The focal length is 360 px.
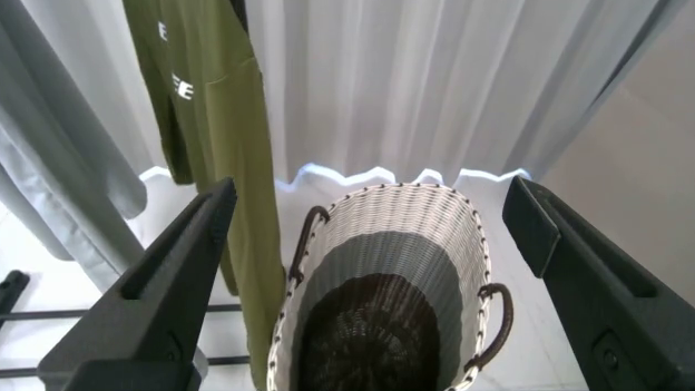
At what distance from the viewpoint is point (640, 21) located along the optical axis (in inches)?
41.45

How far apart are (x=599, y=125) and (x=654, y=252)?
37.4cm

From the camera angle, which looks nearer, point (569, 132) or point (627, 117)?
point (627, 117)

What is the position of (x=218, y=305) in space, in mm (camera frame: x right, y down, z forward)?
(-357, 305, 985)

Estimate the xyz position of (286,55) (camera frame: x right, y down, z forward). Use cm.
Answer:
(-17.6, -40.6, 103.4)

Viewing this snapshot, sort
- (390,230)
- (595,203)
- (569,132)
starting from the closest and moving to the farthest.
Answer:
1. (390,230)
2. (595,203)
3. (569,132)

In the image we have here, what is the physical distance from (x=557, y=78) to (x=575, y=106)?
155 mm

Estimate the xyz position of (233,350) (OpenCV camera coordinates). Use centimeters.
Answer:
(-29.2, 39.5, 90.6)

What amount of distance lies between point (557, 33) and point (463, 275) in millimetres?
832

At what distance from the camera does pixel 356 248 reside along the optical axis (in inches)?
32.68

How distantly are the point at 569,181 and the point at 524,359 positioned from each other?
0.553 m

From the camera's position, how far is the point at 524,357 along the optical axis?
0.971m

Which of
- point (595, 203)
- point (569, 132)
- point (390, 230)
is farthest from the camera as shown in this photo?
point (569, 132)

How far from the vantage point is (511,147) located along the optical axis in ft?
4.568

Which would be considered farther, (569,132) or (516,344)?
(569,132)

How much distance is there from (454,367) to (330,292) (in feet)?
1.093

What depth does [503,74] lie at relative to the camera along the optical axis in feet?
3.791

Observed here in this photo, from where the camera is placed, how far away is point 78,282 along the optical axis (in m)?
1.003

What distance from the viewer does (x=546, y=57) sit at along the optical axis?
1.125 meters

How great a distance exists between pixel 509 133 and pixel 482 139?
0.328 feet

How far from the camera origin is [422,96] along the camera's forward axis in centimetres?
118.1

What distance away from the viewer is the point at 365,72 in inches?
44.34

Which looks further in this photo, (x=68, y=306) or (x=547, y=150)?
(x=547, y=150)
